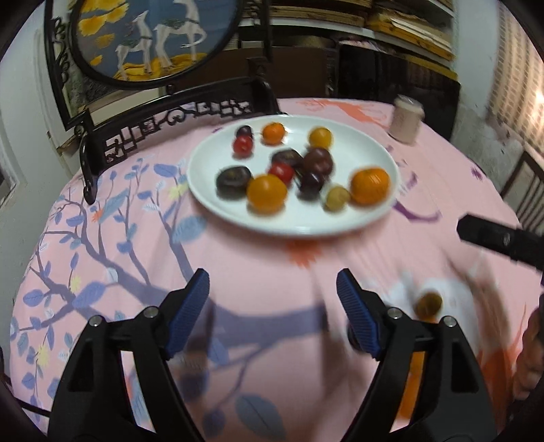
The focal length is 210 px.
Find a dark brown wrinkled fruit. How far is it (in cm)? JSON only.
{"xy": [233, 180], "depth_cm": 20.9}
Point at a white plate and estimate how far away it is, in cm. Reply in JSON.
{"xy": [354, 151], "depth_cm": 28.2}
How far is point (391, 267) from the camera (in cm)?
16.6
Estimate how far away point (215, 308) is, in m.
0.146
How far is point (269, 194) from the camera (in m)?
0.185
